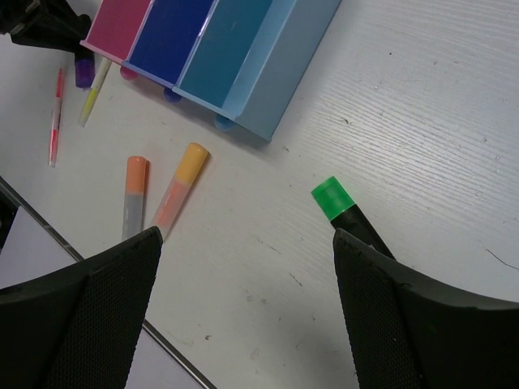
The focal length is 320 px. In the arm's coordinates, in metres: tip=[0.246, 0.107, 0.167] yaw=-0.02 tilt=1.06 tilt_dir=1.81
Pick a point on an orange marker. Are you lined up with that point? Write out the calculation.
Orange marker: at (195, 156)
Where the gripper would land if lowered vertically: (322, 236)
Offset right in the picture ~ -0.130 m
Offset up in the picture ~ 0.083 m
Picture right, in the arm's axes = (cos(yaw), sin(yaw)) = (cos(-0.02), sin(-0.02)) = (1.000, -0.020)
Picture up, in the arm's axes = (-sin(yaw), cos(yaw)) = (0.020, 1.000)
Move = offset right * picture right + offset up * picture up = -0.130 * (1.000, -0.020) + 0.083 * (0.020, 1.000) = (-0.128, 0.086) m
Goal = tip + move = (0.246, 0.107) + (-0.128, 0.086) = (0.118, 0.193) m
Length of the move = sqrt((-0.128)**2 + 0.086**2) = 0.154 m
Lined up (within 0.02 m)? 0.154 >= 0.02, so no
